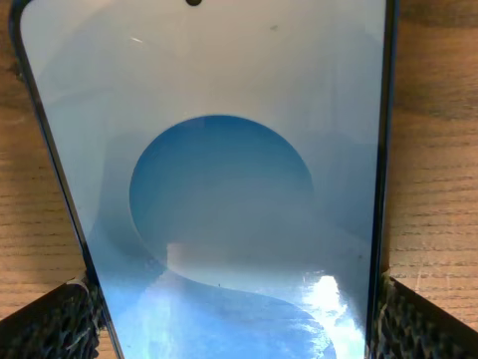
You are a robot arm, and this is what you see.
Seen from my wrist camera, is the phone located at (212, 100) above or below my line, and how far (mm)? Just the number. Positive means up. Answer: 57
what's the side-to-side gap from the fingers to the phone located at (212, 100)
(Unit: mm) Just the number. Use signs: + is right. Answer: -5
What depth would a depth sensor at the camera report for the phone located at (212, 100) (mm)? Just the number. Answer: 71
